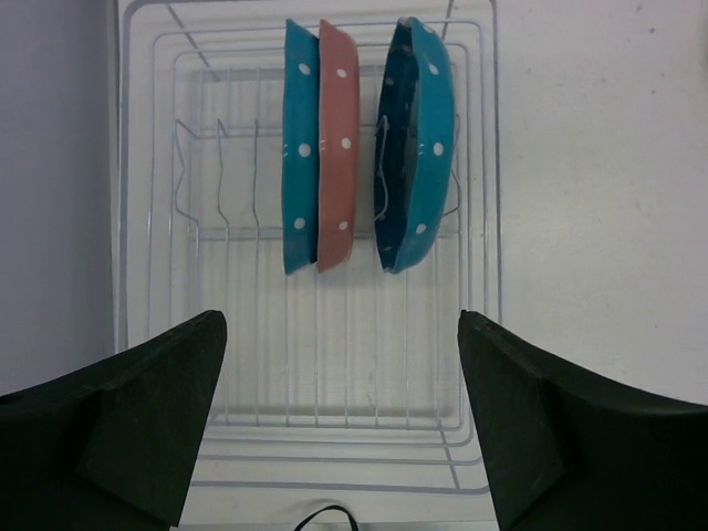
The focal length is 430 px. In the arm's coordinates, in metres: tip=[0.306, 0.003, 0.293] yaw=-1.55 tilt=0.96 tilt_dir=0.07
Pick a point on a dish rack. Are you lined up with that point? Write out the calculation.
Dish rack: at (257, 371)
Spot straight below the gripper: (370, 307)
Offset right in the image ≈ -0.117 m
Offset up in the image ≈ -0.065 m
Image right, in the arm's axes = (cos(yaw), sin(yaw)) = (cos(-1.55), sin(-1.55)) = (0.021, -1.000)
Image up, in the arm's axes = (-sin(yaw), cos(yaw)) = (1.000, 0.021)
Move = offset right · image right + offset up · image up = -0.117 · (0.021, -1.000) + (-0.065) · (1.000, 0.021) = (-0.067, 0.116) m
Target = tip + move = (0.306, 0.003) + (-0.067, 0.116) = (0.239, 0.119) m
Length of the move = √((-0.067)² + 0.116²) = 0.134 m
Lined up (within 0.02 m)? 0.134 ≥ 0.02, so no
